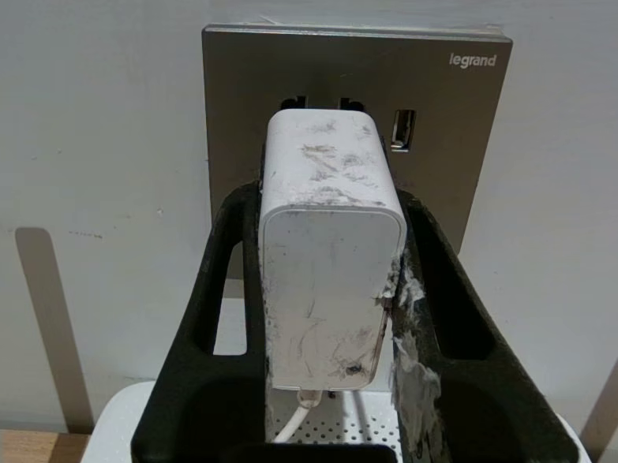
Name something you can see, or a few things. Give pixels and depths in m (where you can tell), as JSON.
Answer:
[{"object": "adapter", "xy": [324, 248]}, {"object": "grey wall socket", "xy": [451, 115], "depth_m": 0.164}]

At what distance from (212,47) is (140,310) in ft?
0.380

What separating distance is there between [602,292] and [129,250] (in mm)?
187

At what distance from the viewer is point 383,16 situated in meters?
0.156

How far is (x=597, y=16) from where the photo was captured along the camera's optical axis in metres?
0.158

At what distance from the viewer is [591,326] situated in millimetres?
219

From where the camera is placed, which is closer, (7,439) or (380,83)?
(380,83)

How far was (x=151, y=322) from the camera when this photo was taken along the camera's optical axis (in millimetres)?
217

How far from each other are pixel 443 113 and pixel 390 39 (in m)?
0.029

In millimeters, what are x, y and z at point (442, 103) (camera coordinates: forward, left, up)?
(162, -41, 40)

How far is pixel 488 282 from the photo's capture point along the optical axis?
20.7 cm

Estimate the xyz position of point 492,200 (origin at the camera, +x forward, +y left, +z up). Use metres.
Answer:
(0.188, -0.066, 0.011)

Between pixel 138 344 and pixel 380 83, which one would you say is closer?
pixel 380 83

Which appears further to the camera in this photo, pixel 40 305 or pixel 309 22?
pixel 40 305

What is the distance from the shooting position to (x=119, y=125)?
17.2 cm

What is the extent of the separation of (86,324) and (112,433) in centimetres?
4.8

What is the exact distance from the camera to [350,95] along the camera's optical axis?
15.9 cm

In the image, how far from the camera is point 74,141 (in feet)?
0.574
